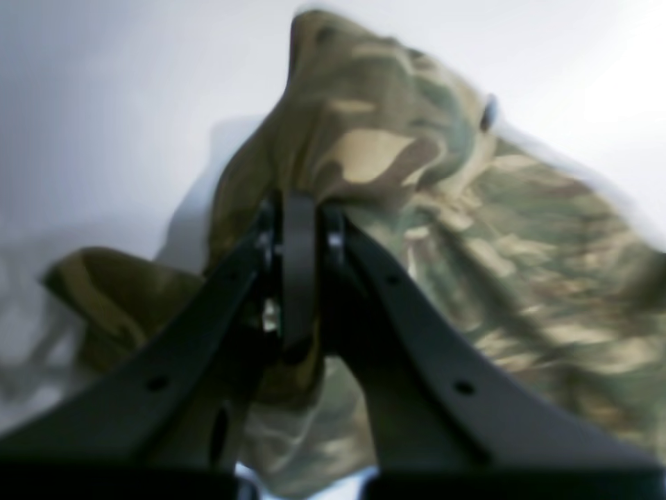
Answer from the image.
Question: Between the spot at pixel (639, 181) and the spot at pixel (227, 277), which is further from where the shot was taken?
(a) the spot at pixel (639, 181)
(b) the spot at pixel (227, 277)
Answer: a

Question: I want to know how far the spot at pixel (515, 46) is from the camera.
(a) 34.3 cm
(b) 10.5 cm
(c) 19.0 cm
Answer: a

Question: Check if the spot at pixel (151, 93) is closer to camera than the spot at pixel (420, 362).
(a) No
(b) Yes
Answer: a

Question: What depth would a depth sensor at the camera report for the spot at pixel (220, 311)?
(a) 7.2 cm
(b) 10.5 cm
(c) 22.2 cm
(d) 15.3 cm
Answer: a

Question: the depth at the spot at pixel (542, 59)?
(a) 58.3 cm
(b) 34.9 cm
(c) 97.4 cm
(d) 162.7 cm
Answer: b

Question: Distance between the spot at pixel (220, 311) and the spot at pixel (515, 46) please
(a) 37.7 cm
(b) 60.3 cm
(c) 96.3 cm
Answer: a

